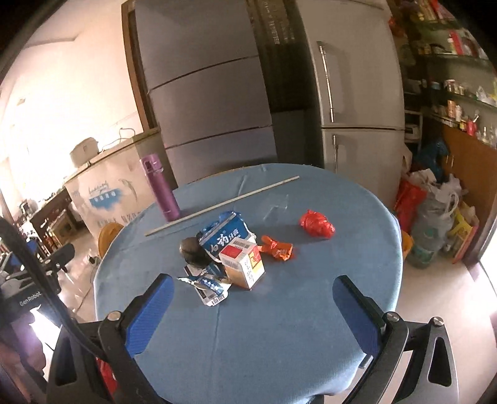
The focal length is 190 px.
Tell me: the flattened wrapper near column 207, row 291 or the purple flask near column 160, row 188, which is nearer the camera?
The flattened wrapper.
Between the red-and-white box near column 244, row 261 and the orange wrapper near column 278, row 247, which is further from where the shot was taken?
The orange wrapper.
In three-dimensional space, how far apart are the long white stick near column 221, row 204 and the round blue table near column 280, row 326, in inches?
17.2 inches.
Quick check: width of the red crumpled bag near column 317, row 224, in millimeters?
56 millimeters.
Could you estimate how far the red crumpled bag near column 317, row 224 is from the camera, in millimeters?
400 millimeters.
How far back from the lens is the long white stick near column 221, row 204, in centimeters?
61.6 centimeters.
